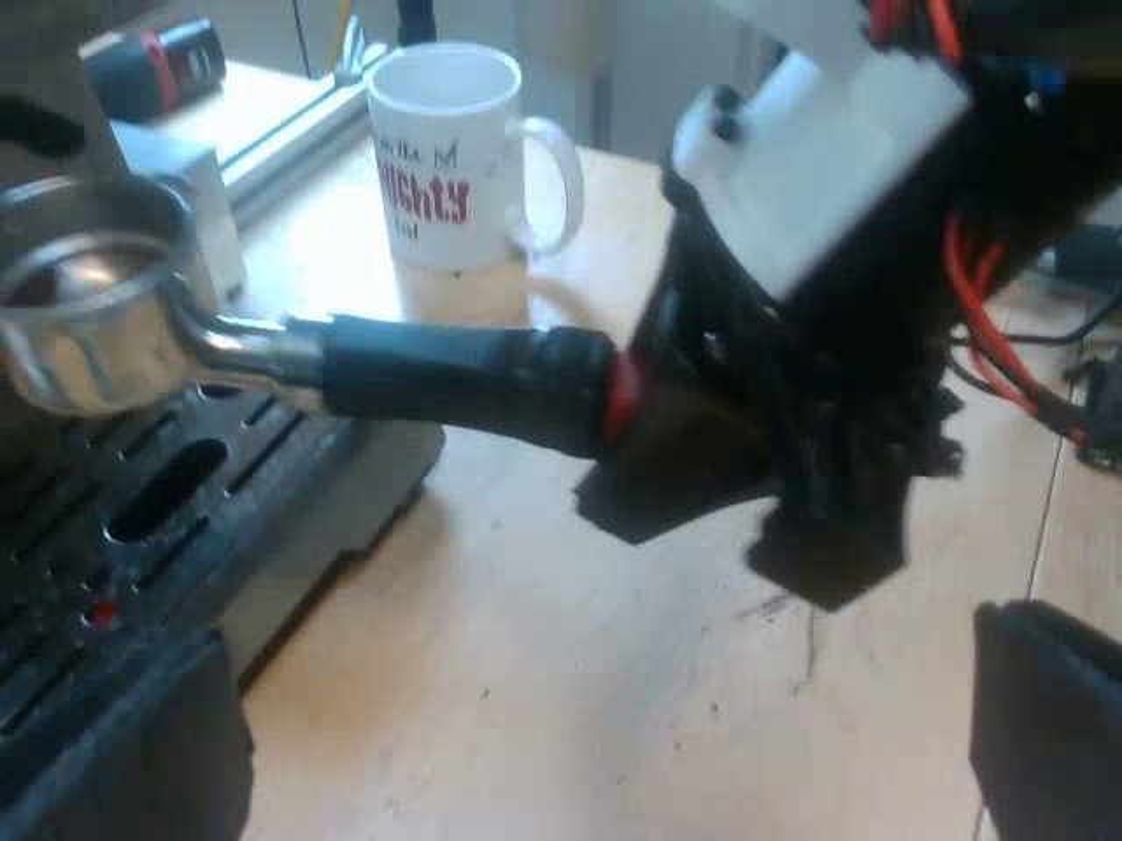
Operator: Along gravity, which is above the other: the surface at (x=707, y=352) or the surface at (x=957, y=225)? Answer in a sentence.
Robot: The one that's higher is the surface at (x=957, y=225).
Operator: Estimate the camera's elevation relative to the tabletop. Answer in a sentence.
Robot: The lens's height over the tabletop is 0.340 metres.
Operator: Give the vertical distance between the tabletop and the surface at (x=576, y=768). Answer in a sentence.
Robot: The surface at (x=576, y=768) is 0.000 metres above the tabletop.
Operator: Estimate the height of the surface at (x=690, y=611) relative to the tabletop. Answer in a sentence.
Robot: Relative to the tabletop, the height of the surface at (x=690, y=611) is 0.000 metres.
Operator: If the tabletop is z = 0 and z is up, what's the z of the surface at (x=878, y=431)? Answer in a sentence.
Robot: Measured up from the tabletop, the surface at (x=878, y=431) is at 0.202 metres.
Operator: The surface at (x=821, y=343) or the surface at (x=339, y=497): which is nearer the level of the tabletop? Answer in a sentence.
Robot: Of the surface at (x=821, y=343) and the surface at (x=339, y=497), the surface at (x=339, y=497) is lower.
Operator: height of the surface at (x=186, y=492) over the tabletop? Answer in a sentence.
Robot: The surface at (x=186, y=492) is 0.054 metres above the tabletop.
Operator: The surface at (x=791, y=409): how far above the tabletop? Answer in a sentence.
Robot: The surface at (x=791, y=409) is 0.205 metres above the tabletop.
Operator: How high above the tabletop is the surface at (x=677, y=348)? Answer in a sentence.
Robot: Measured up from the tabletop, the surface at (x=677, y=348) is at 0.202 metres.
